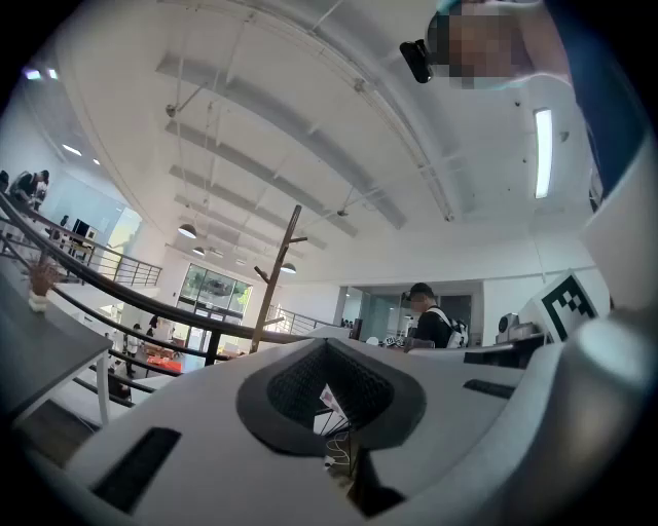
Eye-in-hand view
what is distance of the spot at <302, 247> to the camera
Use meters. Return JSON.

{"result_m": 5.76}

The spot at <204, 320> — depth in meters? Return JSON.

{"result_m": 0.78}

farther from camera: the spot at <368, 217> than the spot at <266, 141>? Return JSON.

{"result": true}

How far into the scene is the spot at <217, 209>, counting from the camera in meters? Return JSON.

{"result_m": 4.31}

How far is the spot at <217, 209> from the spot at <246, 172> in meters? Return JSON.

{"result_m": 2.11}

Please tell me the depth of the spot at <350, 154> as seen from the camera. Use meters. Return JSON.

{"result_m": 2.28}

